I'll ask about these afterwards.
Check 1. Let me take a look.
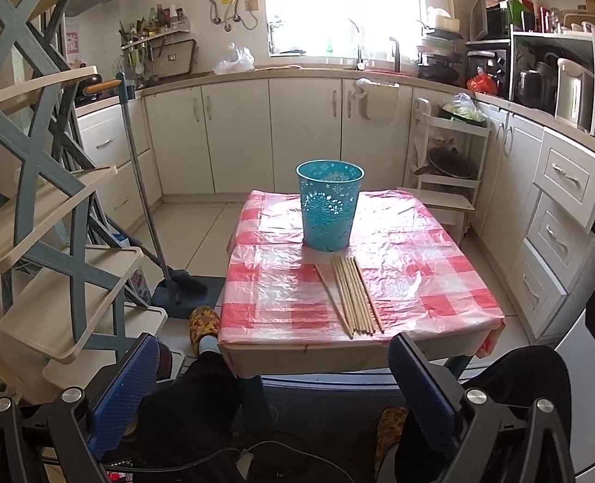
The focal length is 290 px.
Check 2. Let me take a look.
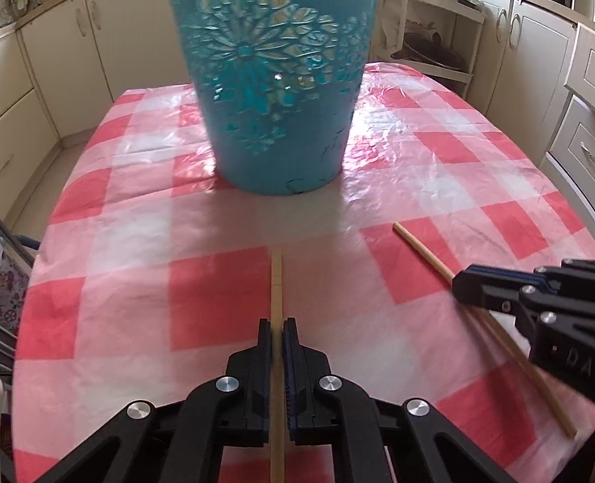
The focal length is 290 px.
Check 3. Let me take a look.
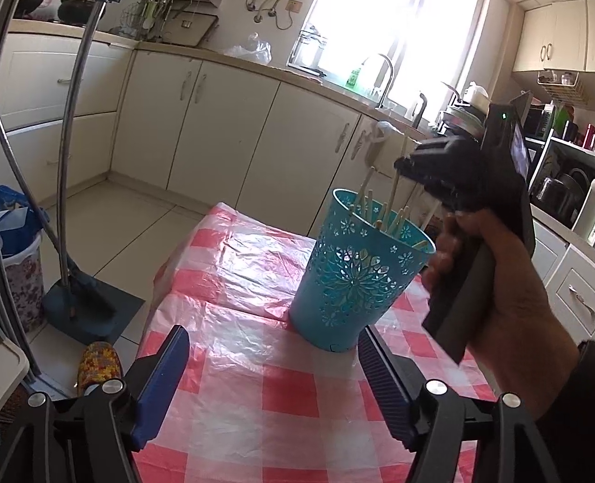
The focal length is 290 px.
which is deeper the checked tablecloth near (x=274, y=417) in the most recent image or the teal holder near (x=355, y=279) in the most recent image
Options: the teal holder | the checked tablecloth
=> the teal holder
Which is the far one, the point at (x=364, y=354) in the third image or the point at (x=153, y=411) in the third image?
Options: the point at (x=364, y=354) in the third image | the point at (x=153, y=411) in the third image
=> the point at (x=364, y=354) in the third image
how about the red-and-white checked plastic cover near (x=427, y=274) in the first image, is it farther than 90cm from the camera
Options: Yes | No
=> No
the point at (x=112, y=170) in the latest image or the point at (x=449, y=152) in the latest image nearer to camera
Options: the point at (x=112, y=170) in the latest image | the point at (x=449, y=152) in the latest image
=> the point at (x=449, y=152) in the latest image
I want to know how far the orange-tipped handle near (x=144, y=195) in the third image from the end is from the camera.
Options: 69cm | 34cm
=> 69cm
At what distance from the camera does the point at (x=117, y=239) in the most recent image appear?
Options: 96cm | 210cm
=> 96cm
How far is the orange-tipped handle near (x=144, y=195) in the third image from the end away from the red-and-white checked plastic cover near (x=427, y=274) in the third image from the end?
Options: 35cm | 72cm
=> 72cm
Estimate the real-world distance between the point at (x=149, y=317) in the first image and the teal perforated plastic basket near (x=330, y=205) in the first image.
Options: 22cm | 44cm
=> 44cm
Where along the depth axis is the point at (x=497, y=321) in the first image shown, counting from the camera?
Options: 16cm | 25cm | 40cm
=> 40cm
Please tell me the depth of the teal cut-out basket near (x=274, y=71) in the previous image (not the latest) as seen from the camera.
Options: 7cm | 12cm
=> 12cm
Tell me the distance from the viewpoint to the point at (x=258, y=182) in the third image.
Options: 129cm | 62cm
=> 129cm
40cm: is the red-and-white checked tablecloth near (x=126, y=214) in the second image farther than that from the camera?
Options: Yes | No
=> No
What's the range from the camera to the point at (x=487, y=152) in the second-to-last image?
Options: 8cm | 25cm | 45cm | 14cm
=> 25cm
